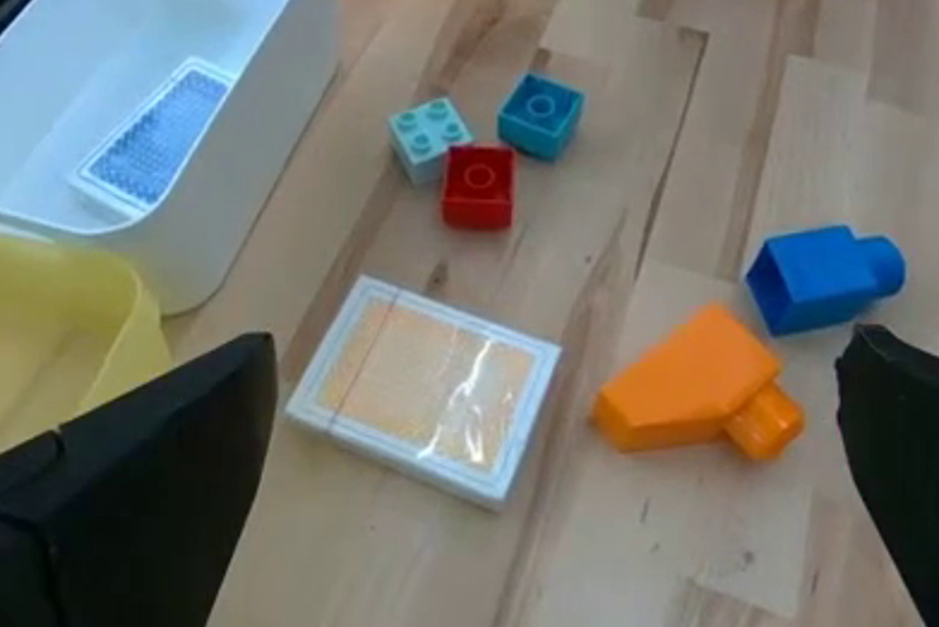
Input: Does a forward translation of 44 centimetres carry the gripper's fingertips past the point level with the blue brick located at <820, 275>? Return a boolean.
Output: true
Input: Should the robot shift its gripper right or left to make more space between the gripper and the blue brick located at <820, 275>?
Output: left
